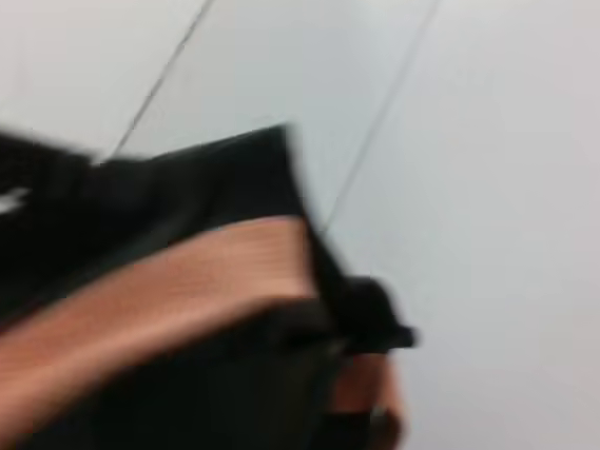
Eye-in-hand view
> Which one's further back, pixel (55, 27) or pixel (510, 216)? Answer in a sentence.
Of pixel (55, 27) and pixel (510, 216), the camera is farther from pixel (55, 27).
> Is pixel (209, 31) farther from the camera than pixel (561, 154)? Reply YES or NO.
YES.
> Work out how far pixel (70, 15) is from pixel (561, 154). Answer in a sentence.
The estimated distance from pixel (561, 154) to pixel (70, 15) is 0.564 meters.
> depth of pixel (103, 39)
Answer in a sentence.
From where the picture was taken, pixel (103, 39) is about 0.734 meters away.
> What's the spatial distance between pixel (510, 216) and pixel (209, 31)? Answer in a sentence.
Taking depth into account, pixel (510, 216) and pixel (209, 31) are 0.395 meters apart.
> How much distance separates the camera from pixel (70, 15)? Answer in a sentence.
The scene depth at pixel (70, 15) is 0.746 meters.
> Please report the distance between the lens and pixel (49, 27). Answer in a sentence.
In camera coordinates, pixel (49, 27) has a depth of 0.747 meters.
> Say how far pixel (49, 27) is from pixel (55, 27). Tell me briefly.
Straight-line distance, pixel (49, 27) to pixel (55, 27): 0.008 meters.
